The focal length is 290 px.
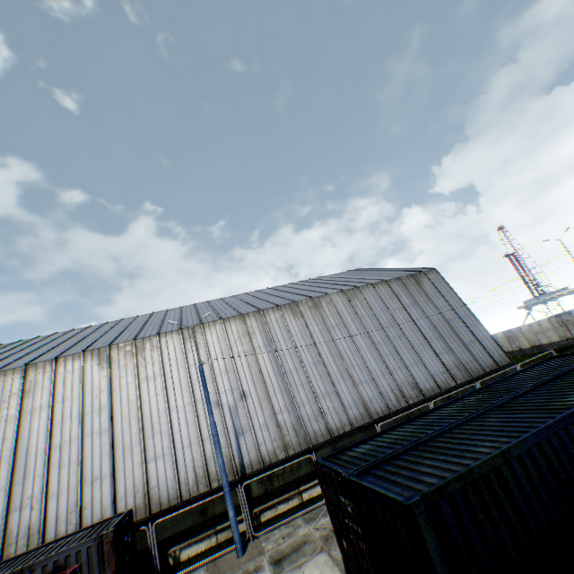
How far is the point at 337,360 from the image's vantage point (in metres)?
20.1

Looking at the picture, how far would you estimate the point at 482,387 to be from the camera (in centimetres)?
1170

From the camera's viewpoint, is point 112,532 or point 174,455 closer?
point 112,532

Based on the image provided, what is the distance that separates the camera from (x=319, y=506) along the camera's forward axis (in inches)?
531

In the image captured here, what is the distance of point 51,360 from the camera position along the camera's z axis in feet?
56.9

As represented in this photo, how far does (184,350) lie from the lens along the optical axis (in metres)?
18.8

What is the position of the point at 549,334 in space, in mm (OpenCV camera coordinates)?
(31564, 5665, 34531)

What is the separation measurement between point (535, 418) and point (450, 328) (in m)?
18.0

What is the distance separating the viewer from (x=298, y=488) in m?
15.4

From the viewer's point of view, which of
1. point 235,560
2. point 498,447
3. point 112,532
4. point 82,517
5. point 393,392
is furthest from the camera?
point 393,392

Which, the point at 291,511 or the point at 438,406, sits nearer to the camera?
the point at 438,406

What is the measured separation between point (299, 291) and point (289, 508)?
17369 millimetres

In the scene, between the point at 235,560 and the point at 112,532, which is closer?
the point at 112,532

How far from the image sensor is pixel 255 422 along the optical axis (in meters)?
17.0

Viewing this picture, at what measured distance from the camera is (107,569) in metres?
9.06

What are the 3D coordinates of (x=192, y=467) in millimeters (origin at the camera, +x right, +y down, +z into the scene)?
(-5017, 9583, 15219)

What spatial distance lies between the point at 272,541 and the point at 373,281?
65.2 ft

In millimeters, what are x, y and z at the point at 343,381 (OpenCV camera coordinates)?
(3826, 6357, 19281)

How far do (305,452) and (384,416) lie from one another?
5.48 metres

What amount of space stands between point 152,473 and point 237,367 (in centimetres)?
696

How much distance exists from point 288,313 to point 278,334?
2005 millimetres

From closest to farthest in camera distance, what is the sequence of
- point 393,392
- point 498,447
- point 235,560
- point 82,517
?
point 498,447 < point 235,560 < point 82,517 < point 393,392

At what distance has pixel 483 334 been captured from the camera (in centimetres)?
2344
